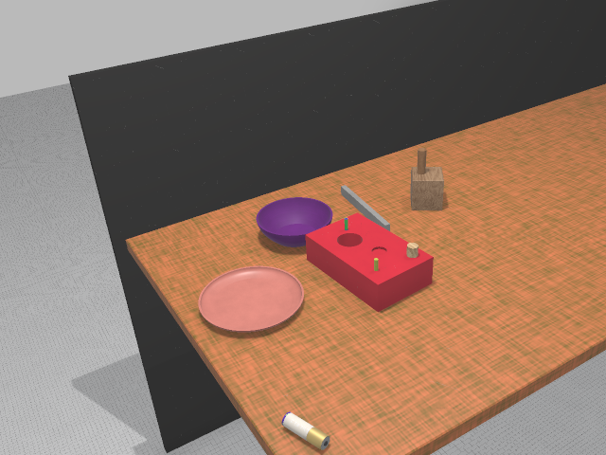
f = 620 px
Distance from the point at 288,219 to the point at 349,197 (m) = 0.161
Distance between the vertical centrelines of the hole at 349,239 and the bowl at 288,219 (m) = 0.162
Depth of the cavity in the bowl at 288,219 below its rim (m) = 0.047
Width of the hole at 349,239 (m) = 0.049
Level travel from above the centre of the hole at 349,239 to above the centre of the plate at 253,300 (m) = 0.212
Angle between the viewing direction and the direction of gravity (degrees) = 59
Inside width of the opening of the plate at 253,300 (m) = 0.183
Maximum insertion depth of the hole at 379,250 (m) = 0.005
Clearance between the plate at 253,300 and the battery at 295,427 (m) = 0.189
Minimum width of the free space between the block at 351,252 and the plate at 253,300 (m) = 0.063
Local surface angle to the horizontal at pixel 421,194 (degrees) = 90
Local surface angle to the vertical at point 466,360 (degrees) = 90
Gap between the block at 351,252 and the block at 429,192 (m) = 0.160
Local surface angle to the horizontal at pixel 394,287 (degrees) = 90
